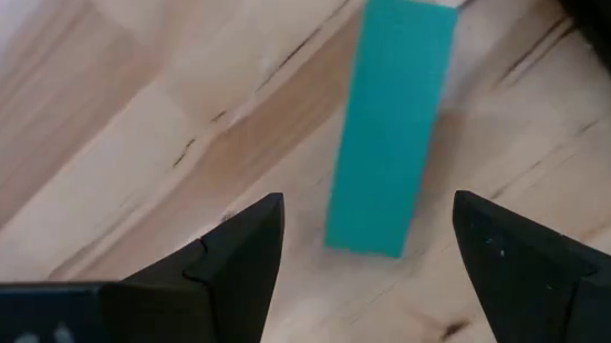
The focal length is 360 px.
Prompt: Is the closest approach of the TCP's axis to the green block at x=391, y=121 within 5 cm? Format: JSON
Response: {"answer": true}

